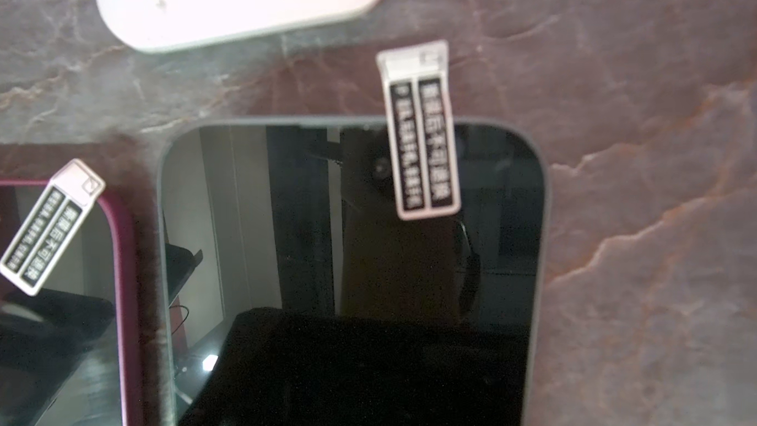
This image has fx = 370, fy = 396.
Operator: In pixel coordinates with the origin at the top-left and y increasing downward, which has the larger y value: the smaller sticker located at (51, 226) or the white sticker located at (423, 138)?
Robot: the smaller sticker
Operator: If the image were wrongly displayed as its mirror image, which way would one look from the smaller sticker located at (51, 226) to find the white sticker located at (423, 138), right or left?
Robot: left
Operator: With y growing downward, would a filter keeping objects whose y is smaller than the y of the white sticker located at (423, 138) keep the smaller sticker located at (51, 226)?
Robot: no
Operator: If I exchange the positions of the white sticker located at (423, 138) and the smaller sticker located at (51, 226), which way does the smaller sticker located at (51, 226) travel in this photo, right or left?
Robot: right
